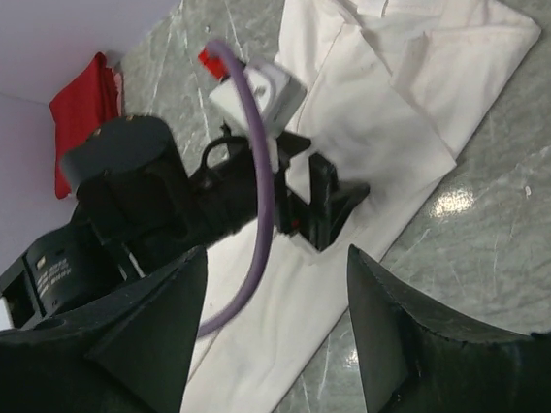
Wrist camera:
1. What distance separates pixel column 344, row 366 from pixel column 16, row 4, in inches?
27.6 inches.
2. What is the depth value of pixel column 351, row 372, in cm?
38.7 centimeters.
